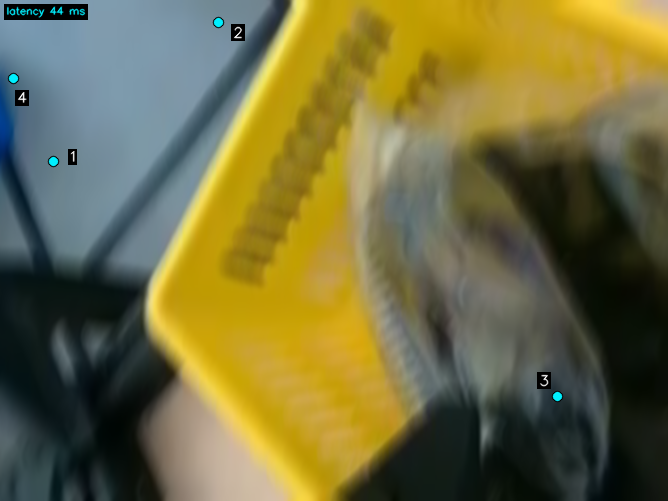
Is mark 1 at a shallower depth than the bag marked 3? No.
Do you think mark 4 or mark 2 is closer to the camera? Mark 2.
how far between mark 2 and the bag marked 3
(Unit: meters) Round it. 1.6 metres.
